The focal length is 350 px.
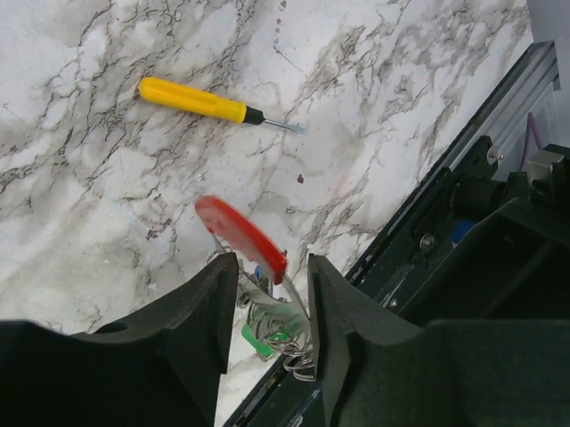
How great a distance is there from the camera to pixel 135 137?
0.866 ft

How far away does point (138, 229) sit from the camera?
28.1 cm

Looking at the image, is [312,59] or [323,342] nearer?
[323,342]

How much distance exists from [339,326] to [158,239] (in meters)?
0.238

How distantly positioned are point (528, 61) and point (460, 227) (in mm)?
292

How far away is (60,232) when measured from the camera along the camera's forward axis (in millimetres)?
251

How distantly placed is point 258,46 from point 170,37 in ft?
0.247

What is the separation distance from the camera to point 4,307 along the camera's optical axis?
0.243 m

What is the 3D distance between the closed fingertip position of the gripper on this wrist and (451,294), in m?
0.071

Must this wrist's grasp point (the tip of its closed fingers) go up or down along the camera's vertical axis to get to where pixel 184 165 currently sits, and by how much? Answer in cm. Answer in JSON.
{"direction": "up", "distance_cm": 6.3}

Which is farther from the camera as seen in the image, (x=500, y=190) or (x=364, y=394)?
(x=500, y=190)

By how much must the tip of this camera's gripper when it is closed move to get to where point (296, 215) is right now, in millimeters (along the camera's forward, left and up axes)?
(215, -15, 21)

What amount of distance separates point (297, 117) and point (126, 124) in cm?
15.5

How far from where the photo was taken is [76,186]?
0.820 ft

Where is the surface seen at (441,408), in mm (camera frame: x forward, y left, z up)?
(39, -17, -22)

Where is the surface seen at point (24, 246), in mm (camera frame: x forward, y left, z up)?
(241, 184, -20)

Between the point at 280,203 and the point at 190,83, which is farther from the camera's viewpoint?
the point at 280,203

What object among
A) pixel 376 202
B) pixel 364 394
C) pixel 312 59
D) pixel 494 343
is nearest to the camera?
pixel 494 343

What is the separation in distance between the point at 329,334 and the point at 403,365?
67 mm

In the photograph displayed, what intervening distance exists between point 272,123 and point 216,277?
21.9 cm

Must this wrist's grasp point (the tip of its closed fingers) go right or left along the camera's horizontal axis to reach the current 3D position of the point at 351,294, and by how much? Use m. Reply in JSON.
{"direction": "right", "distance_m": 0.024}

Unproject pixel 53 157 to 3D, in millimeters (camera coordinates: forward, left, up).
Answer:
(239, 162, 41)

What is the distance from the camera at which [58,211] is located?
0.247 metres

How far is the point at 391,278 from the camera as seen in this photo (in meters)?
0.479

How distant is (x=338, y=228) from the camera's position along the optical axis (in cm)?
40.2

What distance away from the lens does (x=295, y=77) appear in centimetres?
32.6

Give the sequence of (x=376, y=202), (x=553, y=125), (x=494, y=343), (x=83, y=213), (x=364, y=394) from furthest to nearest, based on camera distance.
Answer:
1. (x=553, y=125)
2. (x=376, y=202)
3. (x=83, y=213)
4. (x=364, y=394)
5. (x=494, y=343)
